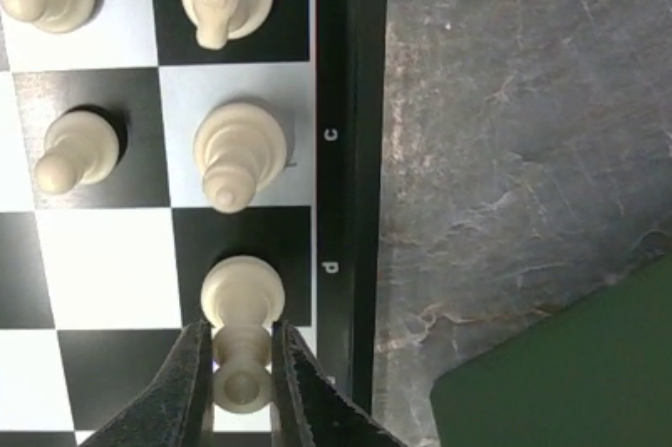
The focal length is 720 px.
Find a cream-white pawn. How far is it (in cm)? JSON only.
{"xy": [81, 139], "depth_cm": 14.9}
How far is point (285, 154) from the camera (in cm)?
15.3
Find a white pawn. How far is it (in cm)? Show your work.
Position in the image: (238, 144)
Edge pixels: (203, 122), (266, 184)
Size in pixels = √((266 − 203)² + (184 − 122)²) = 88 px
Actual size ≈ 1.9 cm
Depth = focal length × actual size / size in pixels = 720 × 1.9 / 88 = 15.5 cm
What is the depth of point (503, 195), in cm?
17.6
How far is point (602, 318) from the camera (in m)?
0.18
